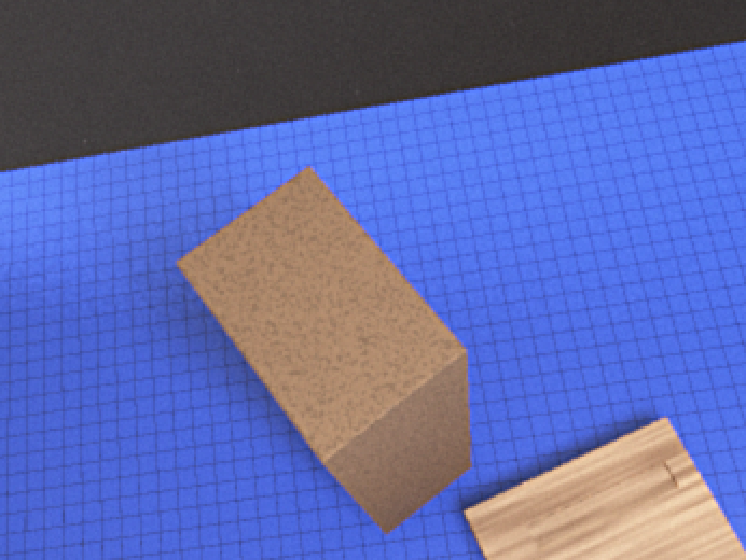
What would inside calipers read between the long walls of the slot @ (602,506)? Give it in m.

0.014 metres

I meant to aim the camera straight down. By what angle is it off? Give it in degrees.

21 degrees

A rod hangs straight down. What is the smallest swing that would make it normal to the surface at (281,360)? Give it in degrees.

0 degrees

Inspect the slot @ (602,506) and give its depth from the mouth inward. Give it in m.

0.004 metres

